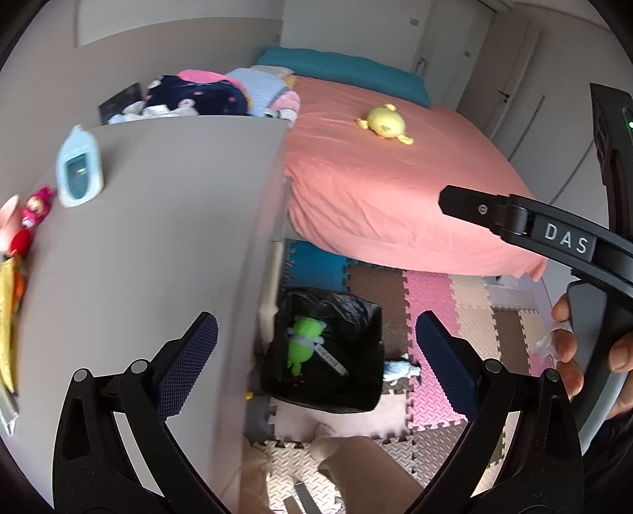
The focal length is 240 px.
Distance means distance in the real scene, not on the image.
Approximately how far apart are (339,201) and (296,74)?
1285 mm

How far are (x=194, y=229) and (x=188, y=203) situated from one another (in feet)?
0.127

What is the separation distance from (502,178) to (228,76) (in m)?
1.445

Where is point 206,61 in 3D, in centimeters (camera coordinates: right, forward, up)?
(-48.4, 73.6, 82.8)

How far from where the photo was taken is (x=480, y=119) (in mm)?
2086

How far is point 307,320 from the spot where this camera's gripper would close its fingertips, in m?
0.722

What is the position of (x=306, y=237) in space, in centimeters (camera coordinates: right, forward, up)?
(-4.3, 94.3, 6.0)

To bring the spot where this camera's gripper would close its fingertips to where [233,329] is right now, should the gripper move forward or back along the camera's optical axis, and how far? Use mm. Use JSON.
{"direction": "forward", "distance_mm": 33}

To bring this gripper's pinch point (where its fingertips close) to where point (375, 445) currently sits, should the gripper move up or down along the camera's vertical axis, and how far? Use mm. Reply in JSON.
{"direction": "down", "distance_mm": 336}

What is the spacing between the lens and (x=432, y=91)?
9.785 ft

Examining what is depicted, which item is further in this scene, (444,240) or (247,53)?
(247,53)

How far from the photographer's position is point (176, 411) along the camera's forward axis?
6.1 cm

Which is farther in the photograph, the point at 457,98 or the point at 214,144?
the point at 457,98

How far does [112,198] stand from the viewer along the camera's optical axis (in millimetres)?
208

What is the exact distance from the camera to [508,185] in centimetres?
100.3

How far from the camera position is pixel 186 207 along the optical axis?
217 millimetres

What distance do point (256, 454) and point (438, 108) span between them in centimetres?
246.2

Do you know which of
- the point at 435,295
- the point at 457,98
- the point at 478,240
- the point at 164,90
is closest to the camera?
the point at 164,90

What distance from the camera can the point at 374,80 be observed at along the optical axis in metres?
1.450

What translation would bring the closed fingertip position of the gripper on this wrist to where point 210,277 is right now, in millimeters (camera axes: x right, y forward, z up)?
(-85, 49, 15)

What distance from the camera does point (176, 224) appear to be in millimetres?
203

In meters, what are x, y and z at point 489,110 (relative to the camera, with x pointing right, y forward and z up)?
(1.911, 1.872, 1.588)

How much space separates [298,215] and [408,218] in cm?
40.3

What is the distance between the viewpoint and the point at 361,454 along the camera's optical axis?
0.328 m

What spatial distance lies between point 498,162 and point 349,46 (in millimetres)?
2002

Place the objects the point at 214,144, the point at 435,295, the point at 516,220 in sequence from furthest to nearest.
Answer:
the point at 435,295
the point at 214,144
the point at 516,220

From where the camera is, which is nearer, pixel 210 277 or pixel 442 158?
pixel 210 277
